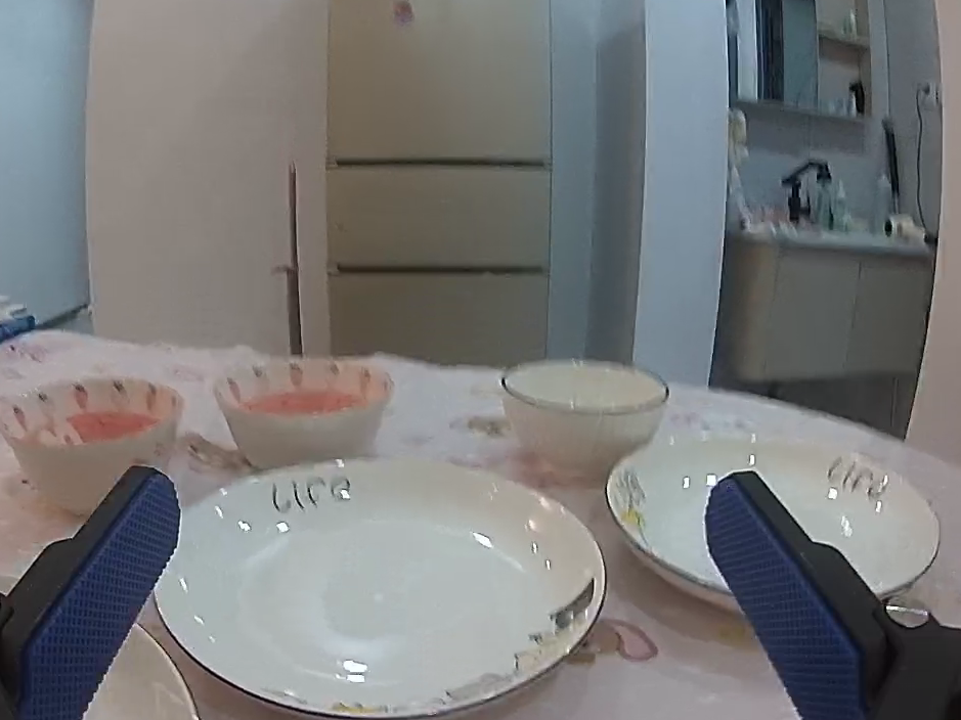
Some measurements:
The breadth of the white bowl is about 4.0 in.
